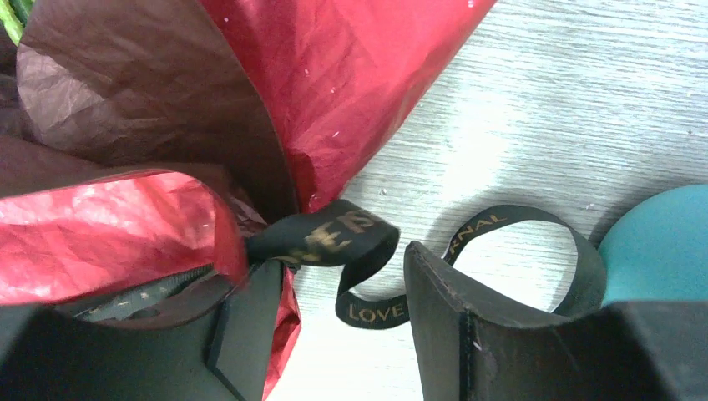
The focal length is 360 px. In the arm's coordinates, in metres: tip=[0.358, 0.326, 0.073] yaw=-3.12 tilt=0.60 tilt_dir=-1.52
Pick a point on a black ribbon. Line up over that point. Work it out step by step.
Black ribbon: pixel (340, 236)
Going straight down, the gripper lands at: (346, 208)
Offset right in the image ≈ 0.001 m
Offset up in the image ≈ 0.017 m, after correcting for the viewing angle (in raw pixels, the point is below the landing spot)
Image right, in the arm's axes = (cos(yaw), sin(yaw)) = (cos(-3.12), sin(-3.12)) = (-1.000, -0.022)
Image up, in the arm's axes = (-sin(yaw), cos(yaw)) = (0.022, -1.000)
Move = offset right × image right + offset up × image up = 0.001 × (-1.000, -0.022) + 0.017 × (0.022, -1.000) = (-0.001, -0.017) m
New position = tip + move = (0.358, 0.326) + (-0.001, -0.017) = (0.357, 0.309) m
Length of the move = √((-0.001)² + (-0.017)²) = 0.017 m
Lined up before moving (within 0.02 m)? 0.017 < 0.02, so yes
